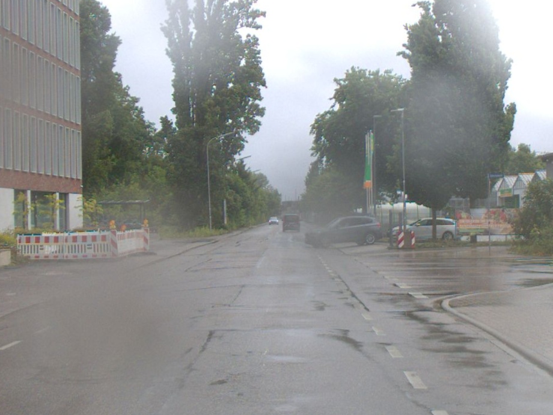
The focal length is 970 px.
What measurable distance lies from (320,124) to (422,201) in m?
16.1

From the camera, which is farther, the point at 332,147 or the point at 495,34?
the point at 332,147

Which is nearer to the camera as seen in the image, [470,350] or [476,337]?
[470,350]

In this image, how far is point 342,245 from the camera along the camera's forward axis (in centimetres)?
5430

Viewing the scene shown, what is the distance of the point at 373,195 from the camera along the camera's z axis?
65.3 m

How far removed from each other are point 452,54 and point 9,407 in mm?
40577

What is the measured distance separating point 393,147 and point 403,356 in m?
60.9

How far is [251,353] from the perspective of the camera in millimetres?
11640

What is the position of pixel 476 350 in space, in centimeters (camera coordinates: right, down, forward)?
(246, 168, 1184)

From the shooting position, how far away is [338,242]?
54140mm

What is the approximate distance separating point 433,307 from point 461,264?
21.5m

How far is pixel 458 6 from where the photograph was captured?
154 feet

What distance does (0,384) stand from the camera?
407 inches

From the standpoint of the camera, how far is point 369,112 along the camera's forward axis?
235 ft

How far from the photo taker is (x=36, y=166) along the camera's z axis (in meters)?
54.3

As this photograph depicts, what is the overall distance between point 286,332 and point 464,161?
34.2 meters

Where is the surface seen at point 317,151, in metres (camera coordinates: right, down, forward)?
(3.15, -4.14, 75.02)

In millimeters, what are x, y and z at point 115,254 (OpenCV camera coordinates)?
(-6472, 1779, 39311)

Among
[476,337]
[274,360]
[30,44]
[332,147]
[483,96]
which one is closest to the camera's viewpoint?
[274,360]

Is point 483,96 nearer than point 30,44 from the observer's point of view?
Yes

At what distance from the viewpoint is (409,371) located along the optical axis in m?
10.3

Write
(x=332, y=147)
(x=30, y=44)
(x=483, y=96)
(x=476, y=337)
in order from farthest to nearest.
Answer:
(x=332, y=147) → (x=30, y=44) → (x=483, y=96) → (x=476, y=337)

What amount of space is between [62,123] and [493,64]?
2686 cm
